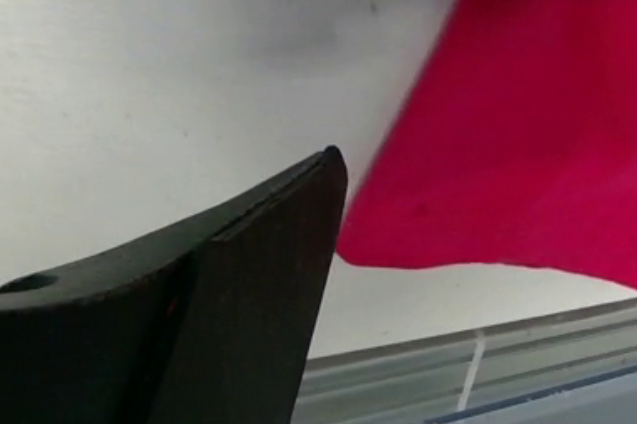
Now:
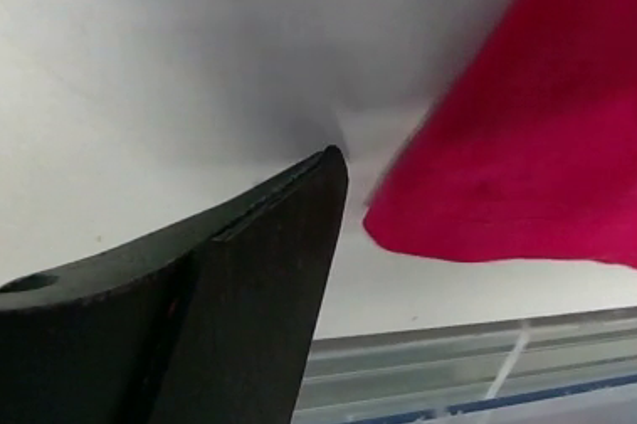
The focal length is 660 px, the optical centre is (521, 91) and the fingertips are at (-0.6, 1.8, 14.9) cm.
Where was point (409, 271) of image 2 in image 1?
[373, 285]
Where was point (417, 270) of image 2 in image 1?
[380, 282]
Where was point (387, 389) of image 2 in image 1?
[368, 406]
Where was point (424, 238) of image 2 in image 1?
[385, 249]
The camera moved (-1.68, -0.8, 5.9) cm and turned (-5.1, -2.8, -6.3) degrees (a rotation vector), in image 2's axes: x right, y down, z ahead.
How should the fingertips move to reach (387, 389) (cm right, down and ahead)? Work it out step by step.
Same point in image 1: (368, 406)
Lens distortion: small
With the camera's turn undone = (368, 406) rotated by (5.1, 2.8, 6.3) degrees = (378, 318)
Disparity in y = 318 - 389 = -71 px
Pixels from centre = 318 - 91 = 227 px
Depth = (focal length × move down - pixels from centre × move ahead) / disparity = (660 × (-0.8) - 227 × 5.9) / (-71) = (-528 - 1339.3) / (-71) = -1867.3 / (-71) = 26.3 cm
Right of the camera = (x - centre x) × depth / focal length = (387 - 521) × 26.3 / 660 = -5.3 cm
Down from the camera = (y - centre y) × depth / focal length = (389 - 91) × 26.3 / 660 = 11.9 cm
Offset = (right, down, depth) - fingertips = (-5.3, 11.9, 26.3) - (-0.6, 1.8, 14.9) = (-4.7, 10.1, 11.4) cm
Would closing now pinch that exact spot? no
